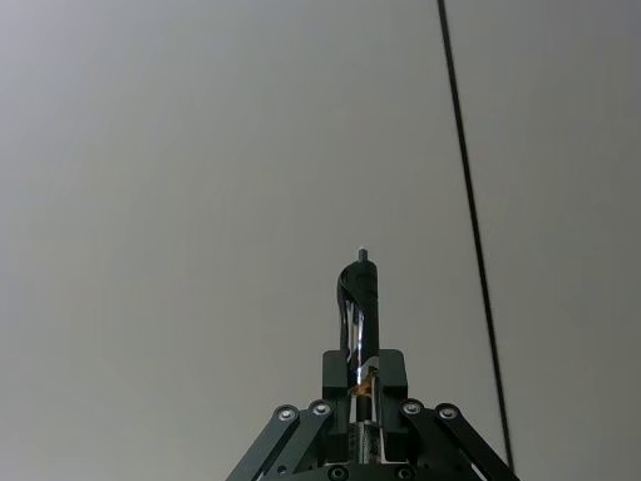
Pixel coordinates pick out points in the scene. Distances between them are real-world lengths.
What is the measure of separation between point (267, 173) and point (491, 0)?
0.606ft

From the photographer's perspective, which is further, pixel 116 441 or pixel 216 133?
pixel 116 441

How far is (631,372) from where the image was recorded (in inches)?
11.60

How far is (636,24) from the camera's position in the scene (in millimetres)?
266

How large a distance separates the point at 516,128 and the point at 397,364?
201 millimetres

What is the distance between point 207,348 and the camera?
0.420 meters

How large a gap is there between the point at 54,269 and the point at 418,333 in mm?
353

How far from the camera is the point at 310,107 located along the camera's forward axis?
34.8 centimetres

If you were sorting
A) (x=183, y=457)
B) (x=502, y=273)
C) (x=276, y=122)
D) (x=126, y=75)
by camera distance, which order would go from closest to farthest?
1. (x=502, y=273)
2. (x=276, y=122)
3. (x=126, y=75)
4. (x=183, y=457)

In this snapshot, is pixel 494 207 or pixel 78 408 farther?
pixel 78 408

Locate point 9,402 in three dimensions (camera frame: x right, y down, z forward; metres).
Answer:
(-0.344, 0.179, 0.541)

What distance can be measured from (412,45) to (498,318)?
7.27 inches

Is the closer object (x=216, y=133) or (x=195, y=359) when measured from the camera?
(x=216, y=133)

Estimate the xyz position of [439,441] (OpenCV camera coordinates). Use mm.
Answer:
(34, 57, 136)

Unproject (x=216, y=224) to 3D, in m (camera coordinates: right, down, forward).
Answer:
(-0.083, -0.013, 0.395)

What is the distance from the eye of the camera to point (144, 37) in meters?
0.392

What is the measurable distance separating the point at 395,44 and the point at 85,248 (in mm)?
325

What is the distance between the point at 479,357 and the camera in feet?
1.083

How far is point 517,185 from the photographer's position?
0.996 feet

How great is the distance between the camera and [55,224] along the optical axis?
1.525 ft

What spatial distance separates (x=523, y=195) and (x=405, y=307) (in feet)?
0.355

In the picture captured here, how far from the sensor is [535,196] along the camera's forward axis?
0.300 m

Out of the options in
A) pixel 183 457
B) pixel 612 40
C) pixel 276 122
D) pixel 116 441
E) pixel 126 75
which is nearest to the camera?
pixel 612 40
